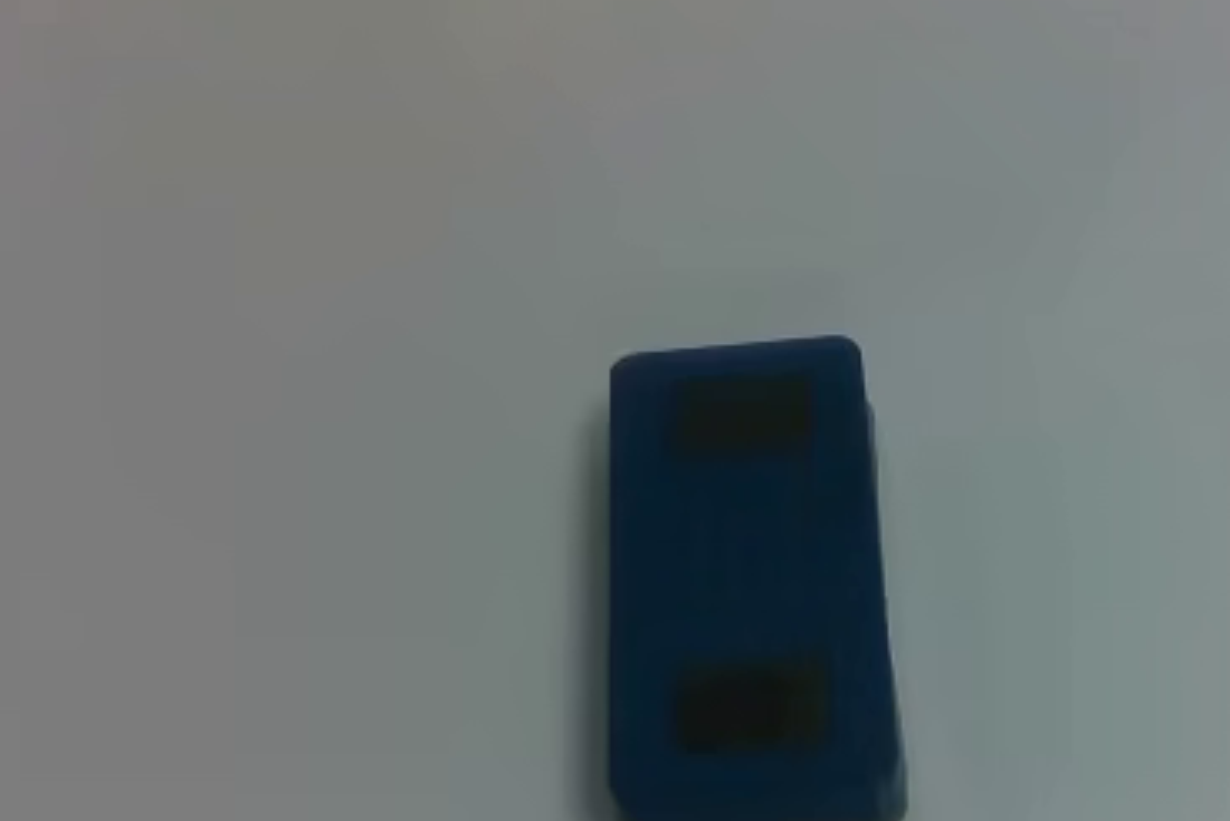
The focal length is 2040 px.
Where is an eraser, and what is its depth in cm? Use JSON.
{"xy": [752, 591], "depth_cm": 39.9}
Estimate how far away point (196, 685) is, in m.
0.423
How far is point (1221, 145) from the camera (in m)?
0.511
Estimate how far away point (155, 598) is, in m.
0.436
